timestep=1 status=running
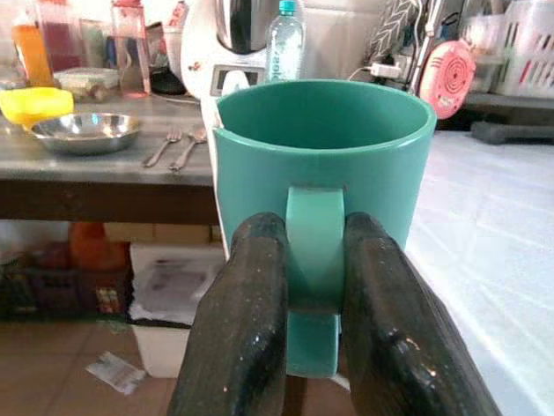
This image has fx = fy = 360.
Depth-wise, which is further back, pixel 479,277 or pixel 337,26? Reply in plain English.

Looks like pixel 337,26.

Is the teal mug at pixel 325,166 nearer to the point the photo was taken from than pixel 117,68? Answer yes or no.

yes

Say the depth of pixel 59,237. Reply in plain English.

Pixel 59,237 sits about 113.7 cm away.

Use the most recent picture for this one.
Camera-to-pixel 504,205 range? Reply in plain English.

It's about 44.0 cm away.

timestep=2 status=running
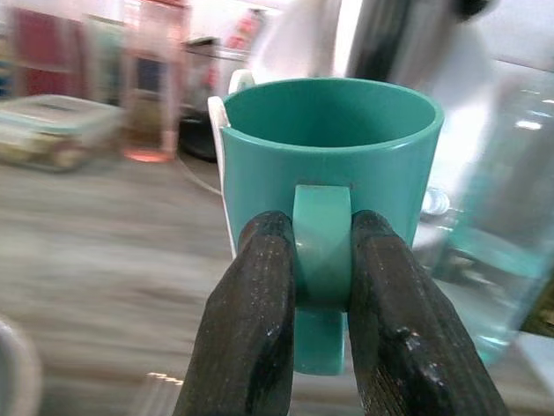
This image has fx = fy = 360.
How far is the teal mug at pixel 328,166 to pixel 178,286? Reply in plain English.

I'd say 22.5 cm.

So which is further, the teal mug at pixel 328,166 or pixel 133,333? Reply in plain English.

It would be pixel 133,333.

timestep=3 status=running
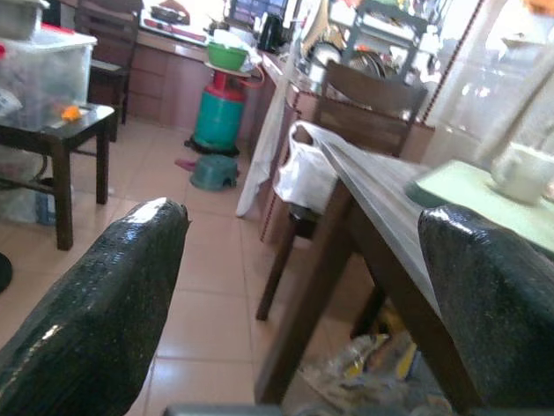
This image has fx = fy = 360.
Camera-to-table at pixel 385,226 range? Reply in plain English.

39.7 cm, roughly.

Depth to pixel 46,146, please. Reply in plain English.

102.3 cm or so.

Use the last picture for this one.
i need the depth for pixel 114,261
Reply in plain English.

Roughly 6.7 cm.

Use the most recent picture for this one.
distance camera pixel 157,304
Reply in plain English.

It's about 7.7 cm away.

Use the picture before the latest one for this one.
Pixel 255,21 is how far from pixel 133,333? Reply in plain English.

Approximately 52.5 cm.

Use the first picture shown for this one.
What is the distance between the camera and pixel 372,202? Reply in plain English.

The camera is 10.1 cm from pixel 372,202.

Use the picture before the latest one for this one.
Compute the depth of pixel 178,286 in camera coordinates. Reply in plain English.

I'd estimate 28.3 cm.

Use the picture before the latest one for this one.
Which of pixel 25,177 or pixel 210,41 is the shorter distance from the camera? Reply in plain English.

I'd say pixel 25,177.

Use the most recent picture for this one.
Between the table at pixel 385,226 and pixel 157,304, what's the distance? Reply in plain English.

35.2 cm or so.

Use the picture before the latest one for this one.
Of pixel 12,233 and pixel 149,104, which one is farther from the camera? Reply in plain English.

Pixel 149,104 is the more distant one.

